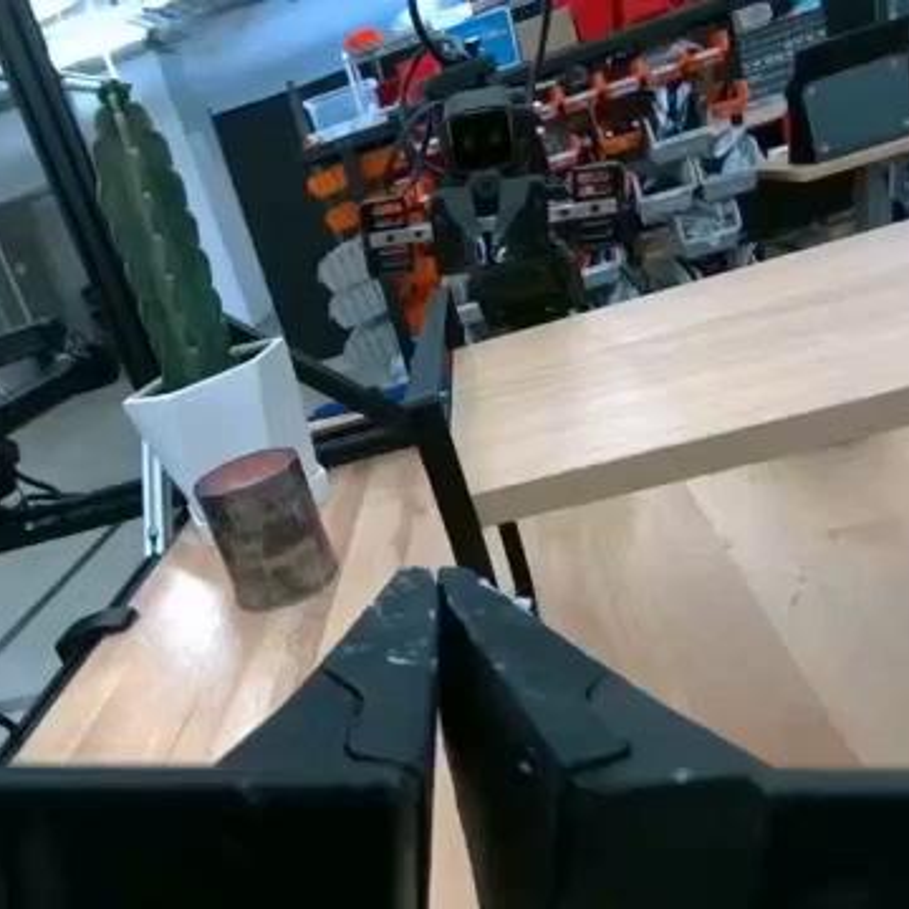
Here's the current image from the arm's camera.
the cactus length estimate (cm) = 24
the cactus distance from lens (cm) = 63
the cactus physical width (cm) = 6
